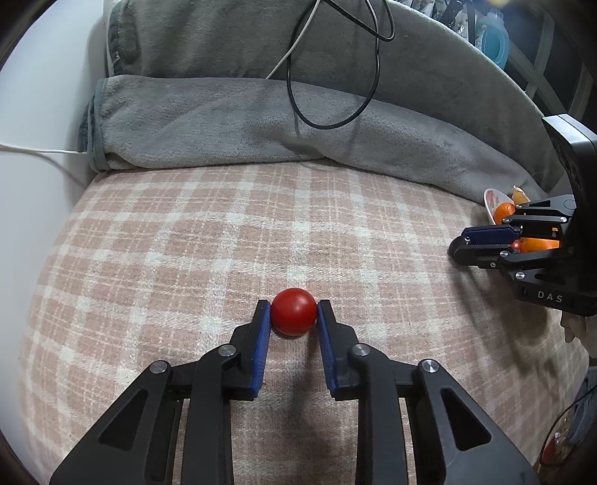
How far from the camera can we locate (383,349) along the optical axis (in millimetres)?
122

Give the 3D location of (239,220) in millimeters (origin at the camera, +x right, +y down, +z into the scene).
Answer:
(-39, -20, 162)

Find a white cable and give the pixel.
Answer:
(291, 49)

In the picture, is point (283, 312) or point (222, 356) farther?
point (283, 312)

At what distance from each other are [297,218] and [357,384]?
127 millimetres

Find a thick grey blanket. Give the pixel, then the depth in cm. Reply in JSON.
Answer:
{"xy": [239, 123], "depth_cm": 18.2}

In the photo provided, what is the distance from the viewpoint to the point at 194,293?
0.125m

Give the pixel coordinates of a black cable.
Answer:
(328,127)

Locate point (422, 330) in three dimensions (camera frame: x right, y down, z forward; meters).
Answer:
(0.088, 0.057, 0.133)

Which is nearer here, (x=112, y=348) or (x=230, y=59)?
(x=112, y=348)

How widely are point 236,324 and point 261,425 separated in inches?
2.27

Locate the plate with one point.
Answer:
[490, 202]

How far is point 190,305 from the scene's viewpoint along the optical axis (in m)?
0.120

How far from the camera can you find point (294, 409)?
0.315 feet

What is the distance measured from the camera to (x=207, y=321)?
0.384 ft

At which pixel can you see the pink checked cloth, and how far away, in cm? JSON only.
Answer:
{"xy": [209, 239], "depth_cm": 14.9}

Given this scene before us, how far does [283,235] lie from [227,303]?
0.062 meters

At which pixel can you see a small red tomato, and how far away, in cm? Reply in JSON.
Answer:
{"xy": [293, 312], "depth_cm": 11.3}

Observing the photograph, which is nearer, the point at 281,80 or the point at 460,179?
the point at 281,80

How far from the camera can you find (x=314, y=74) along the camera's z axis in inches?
7.42

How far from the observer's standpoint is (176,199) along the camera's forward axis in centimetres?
16.5

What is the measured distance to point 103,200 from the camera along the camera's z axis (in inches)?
6.07

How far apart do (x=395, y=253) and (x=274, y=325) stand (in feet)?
0.358
